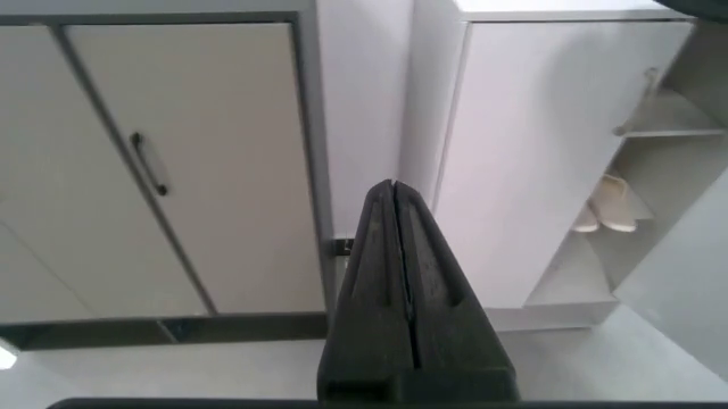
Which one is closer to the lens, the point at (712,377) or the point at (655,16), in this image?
The point at (655,16).
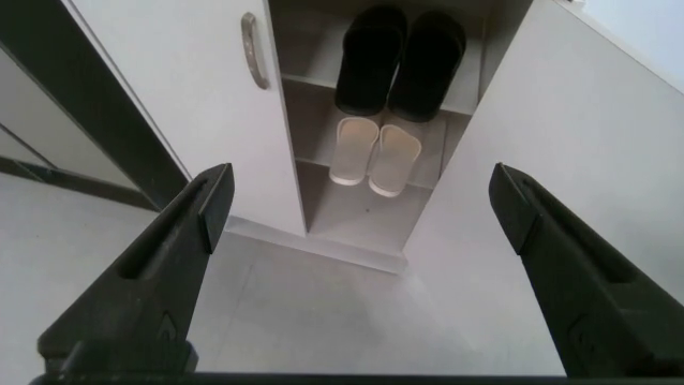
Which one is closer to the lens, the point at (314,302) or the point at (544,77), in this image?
The point at (544,77).
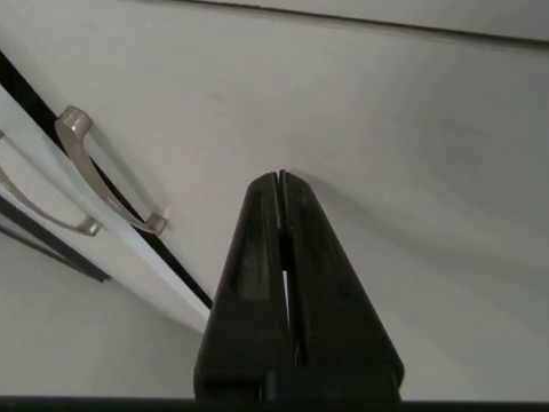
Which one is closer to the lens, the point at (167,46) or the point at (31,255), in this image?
The point at (167,46).
